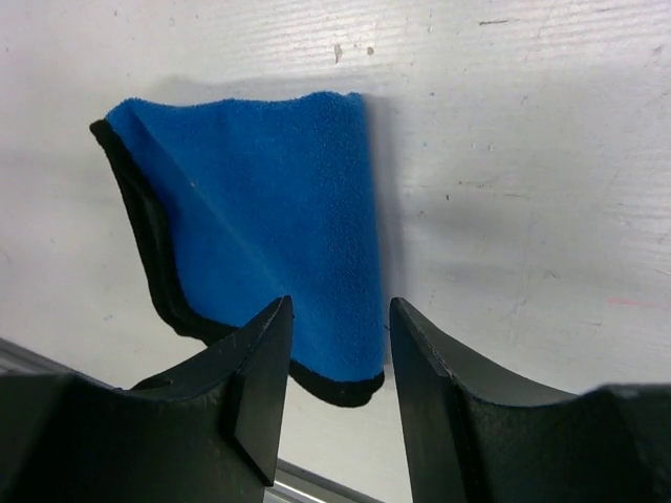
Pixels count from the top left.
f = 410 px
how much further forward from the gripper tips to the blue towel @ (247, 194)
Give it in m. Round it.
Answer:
0.06 metres
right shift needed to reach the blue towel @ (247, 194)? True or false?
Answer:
false
